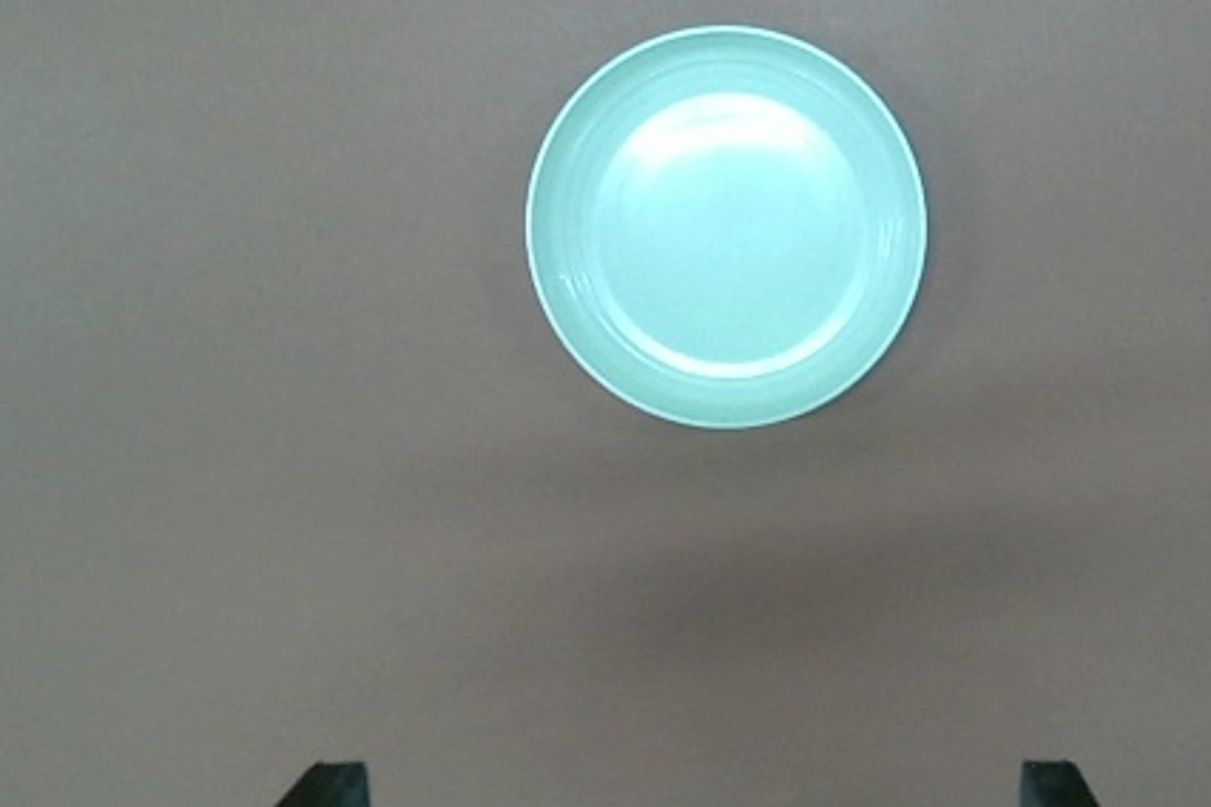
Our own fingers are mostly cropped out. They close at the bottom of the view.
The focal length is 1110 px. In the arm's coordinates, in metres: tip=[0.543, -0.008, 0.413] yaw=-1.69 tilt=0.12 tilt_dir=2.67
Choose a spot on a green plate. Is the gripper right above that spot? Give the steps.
Green plate: at (723, 228)
Spot straight below the gripper: (780, 333)
Offset right in the picture ~ -0.029 m
Offset up in the picture ~ 0.054 m
Picture right, in the arm's axes = (cos(yaw), sin(yaw)) = (cos(-1.69), sin(-1.69)) = (-0.119, -0.993)
Picture up, in the arm's axes = (-sin(yaw), cos(yaw)) = (0.993, -0.119)
Move = offset right * picture right + offset up * picture up = -0.029 * (-0.119, -0.993) + 0.054 * (0.993, -0.119) = (0.057, 0.022) m
Goal = tip + move = (0.543, -0.008) + (0.057, 0.022) = (0.600, 0.014) m
Length of the move = sqrt(0.057**2 + 0.022**2) = 0.061 m
Lined up (within 0.02 m)? 0.061 >= 0.02, so no
